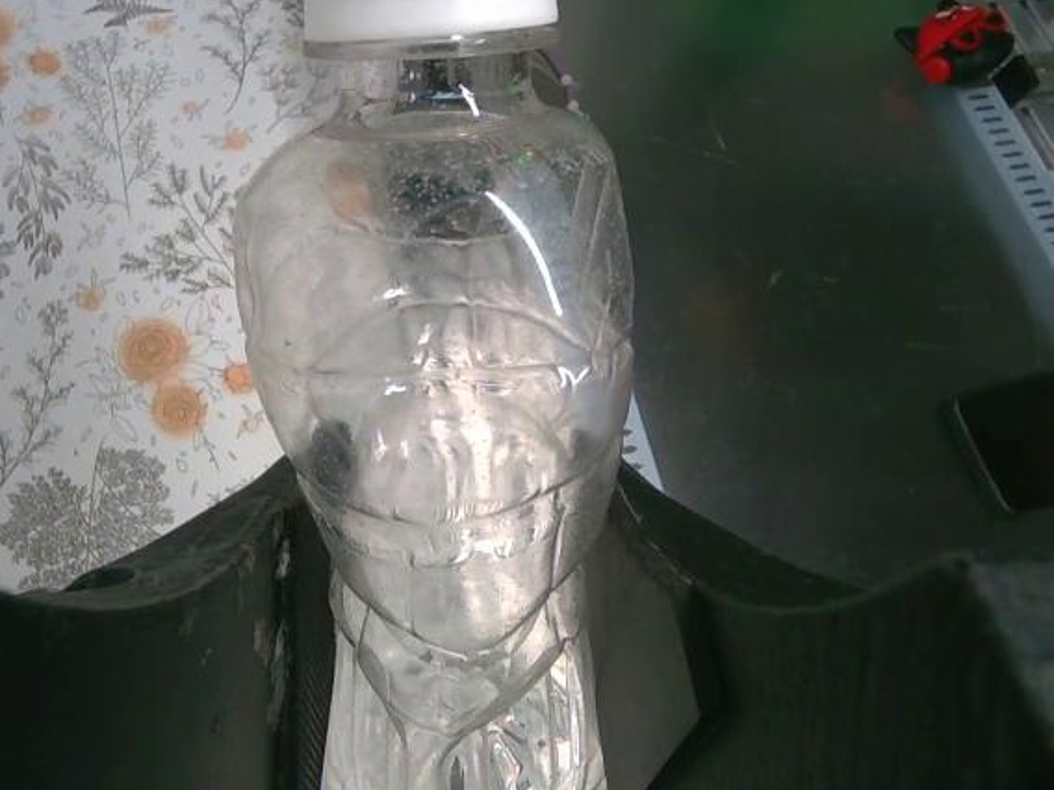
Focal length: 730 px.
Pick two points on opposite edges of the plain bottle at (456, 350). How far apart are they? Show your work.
Physical size ≈ 4.9 cm
Edge pixels: (247, 350), (631, 350)
Size in pixels = 631 - 247 = 384 px
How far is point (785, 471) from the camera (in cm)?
43.9
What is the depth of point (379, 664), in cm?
9.5
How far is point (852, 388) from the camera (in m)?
0.464
